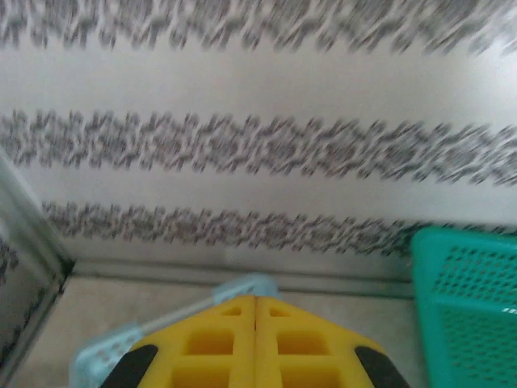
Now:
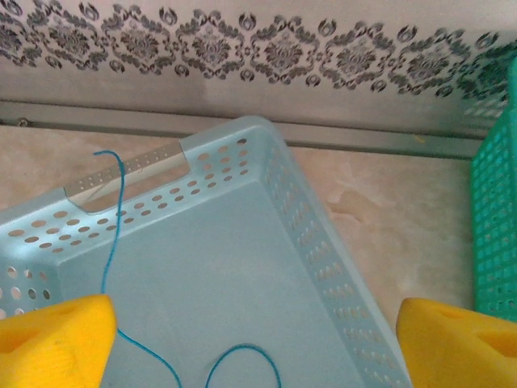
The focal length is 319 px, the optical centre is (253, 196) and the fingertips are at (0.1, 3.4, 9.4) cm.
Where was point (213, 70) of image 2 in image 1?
[231, 242]
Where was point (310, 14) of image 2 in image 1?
[291, 211]
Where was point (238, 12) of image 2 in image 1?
[248, 211]
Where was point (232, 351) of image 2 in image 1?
out of view
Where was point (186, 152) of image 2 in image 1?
[214, 296]
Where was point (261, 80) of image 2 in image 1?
[262, 248]
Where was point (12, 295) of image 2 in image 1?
out of view
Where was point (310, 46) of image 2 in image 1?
[293, 227]
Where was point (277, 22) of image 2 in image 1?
[271, 215]
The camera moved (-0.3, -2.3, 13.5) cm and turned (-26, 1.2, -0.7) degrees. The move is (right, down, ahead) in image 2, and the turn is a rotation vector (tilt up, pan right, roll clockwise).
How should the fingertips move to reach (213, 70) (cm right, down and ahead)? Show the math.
In image 1: (231, 242)
Lens distortion: small
Corrected for the turn = (231, 242) rotated by (26, -1.2, 0.7) degrees = (223, 93)
Shift in y = 93 - 70 = 23 px
Pixels from centre = 93 - 196 = -103 px
Depth = (focal length × move down - pixels from centre × move ahead) / shift = (319 × (-2.3) - (-103) × 13.5) / 23 = (-733.7 - (-1390.5)) / 23 = 656.8 / 23 = 28.6 cm
Right of the camera = (x - centre x) × depth / focal length = (213 - 253) × 28.6 / 319 = -3.6 cm
Down from the camera = (y - centre y) × depth / focal length = (70 - 196) × 28.6 / 319 = -11.3 cm
Offset = (right, down, depth) - fingertips = (-3.6, -11.3, 28.6) - (0.1, 3.4, 9.4) = (-3.7, -14.7, 19.2) cm
Is that point where the fingertips would close? no
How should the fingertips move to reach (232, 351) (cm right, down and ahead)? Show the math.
In image 1: out of view, so can't triangulate
Depth by eye ≈ 24.1 cm
Right of the camera = (x - centre x) × depth / focal length = (232 - 253) × 24.1 / 319 = -1.6 cm
Down from the camera = (y - centre y) × depth / focal length = (351 - 196) × 24.1 / 319 = 11.7 cm
Offset = (right, down, depth) - fingertips = (-1.6, 11.7, 24.1) - (0.1, 3.4, 9.4) = (-1.7, 8.3, 14.7) cm
Is that point where the fingertips would close? no
